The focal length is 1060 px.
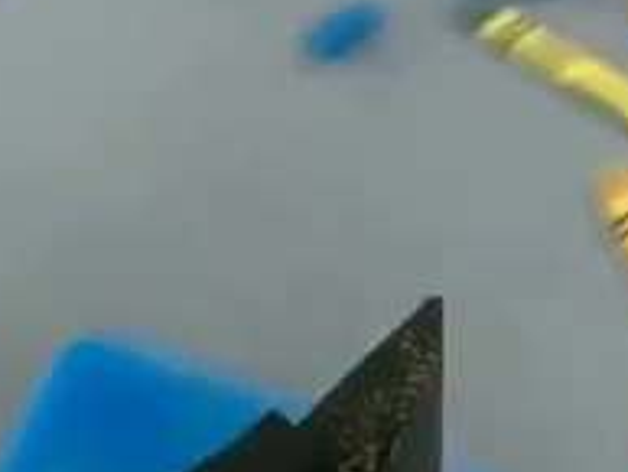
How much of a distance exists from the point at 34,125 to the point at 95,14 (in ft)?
0.141

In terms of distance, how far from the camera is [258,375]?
0.278 meters

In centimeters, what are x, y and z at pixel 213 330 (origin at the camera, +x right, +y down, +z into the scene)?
(-2.5, 2.4, 28.4)

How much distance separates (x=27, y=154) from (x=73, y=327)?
0.182 ft

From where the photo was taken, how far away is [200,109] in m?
0.316

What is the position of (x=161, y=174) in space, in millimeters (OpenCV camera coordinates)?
(-42, -18, 306)

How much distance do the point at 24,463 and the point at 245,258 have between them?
95 mm

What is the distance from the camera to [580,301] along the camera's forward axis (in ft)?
0.948

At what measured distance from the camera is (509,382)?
278mm

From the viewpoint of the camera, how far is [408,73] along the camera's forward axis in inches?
12.73

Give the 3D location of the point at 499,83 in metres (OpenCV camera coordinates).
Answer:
(0.058, -0.048, 0.323)

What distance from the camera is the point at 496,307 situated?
0.288m

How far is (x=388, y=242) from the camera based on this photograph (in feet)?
0.974

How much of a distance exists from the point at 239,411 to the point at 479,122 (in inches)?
5.41

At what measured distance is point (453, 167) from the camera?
0.309 metres

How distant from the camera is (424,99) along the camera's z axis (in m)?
0.319
